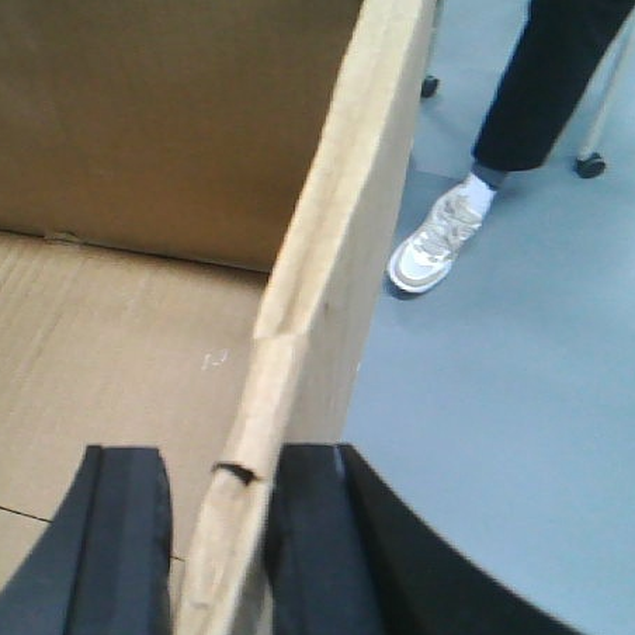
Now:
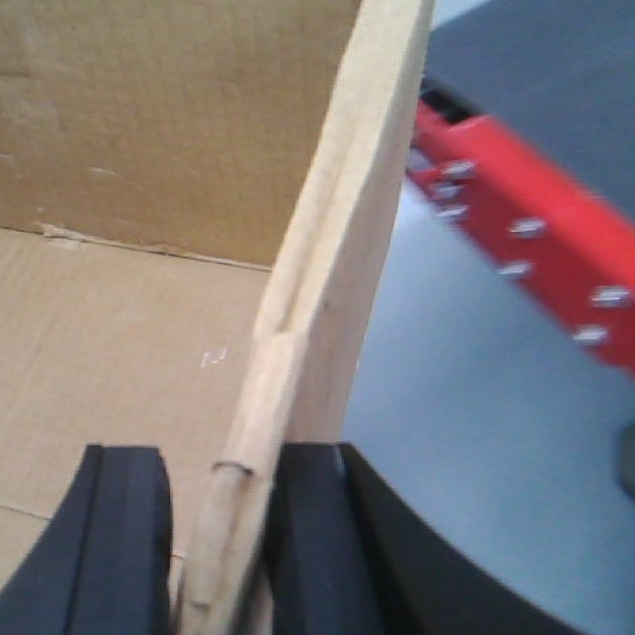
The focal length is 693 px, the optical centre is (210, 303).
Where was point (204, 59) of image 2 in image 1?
[205, 63]
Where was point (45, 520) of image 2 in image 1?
[45, 522]
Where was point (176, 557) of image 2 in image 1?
[176, 557]
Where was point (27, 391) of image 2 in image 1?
[27, 393]
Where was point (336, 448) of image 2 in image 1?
on the gripper
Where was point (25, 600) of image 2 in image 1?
on the gripper
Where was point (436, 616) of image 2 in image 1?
on the gripper
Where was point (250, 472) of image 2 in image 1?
moved
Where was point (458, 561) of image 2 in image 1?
on the gripper
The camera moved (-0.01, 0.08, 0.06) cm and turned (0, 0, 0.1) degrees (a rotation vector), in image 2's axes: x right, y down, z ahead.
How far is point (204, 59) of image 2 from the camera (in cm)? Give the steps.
Match in image 1: (205, 63)
Lens distortion: small
Corrected for the turn = (205, 63) rotated by (0, 0, -0.1) degrees = (205, 63)
Shift in y = 63 − 59 = 4 px, too small to triangulate
Depth by eye ≈ 25.3 cm
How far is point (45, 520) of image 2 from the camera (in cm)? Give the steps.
Match in image 1: (45, 522)
Lens distortion: small
Corrected for the turn = (45, 522) rotated by (0, 0, -0.1) degrees = (45, 522)
Shift in y = 522 − 520 = 2 px, too small to triangulate
Depth by eye ≈ 29.4 cm
